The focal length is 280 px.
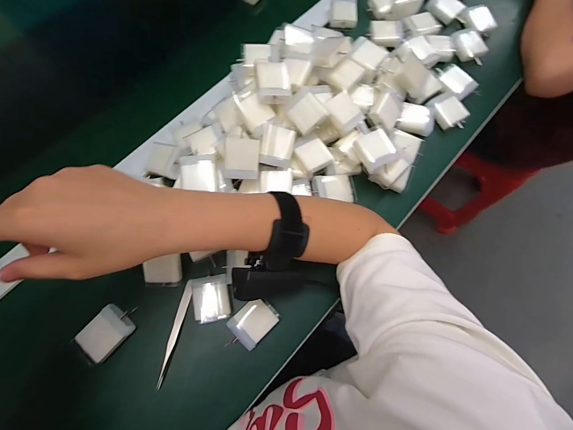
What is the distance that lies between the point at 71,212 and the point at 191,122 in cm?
24.8

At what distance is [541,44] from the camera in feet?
1.386

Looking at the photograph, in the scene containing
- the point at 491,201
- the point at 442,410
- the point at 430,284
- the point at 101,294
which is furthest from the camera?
the point at 491,201

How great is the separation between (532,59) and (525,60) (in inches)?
0.44

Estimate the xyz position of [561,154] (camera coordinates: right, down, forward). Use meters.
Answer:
(0.602, -0.133, 0.614)

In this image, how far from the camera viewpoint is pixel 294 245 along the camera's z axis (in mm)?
250

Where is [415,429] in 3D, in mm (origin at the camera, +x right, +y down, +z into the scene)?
(71, 118, 154)

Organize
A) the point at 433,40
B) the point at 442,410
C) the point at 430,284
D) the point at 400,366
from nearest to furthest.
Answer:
1. the point at 442,410
2. the point at 400,366
3. the point at 430,284
4. the point at 433,40

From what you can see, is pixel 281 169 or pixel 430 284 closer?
pixel 430 284

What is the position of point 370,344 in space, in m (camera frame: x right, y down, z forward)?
(0.062, 0.096, 0.207)

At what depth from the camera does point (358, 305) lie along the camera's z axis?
24.1 cm

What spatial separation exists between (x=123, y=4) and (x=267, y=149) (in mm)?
507

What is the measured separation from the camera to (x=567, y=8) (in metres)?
0.419

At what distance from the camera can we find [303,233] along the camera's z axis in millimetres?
249

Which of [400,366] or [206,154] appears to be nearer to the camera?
[400,366]

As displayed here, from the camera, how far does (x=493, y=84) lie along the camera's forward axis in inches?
17.56

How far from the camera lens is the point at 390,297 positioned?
0.217 meters

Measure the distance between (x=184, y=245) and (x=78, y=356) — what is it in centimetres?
22.7

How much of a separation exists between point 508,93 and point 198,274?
1.765ft

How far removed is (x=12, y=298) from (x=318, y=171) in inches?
15.98

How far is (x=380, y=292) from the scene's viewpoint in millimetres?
226

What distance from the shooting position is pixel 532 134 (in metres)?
0.586

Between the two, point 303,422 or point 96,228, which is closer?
point 96,228
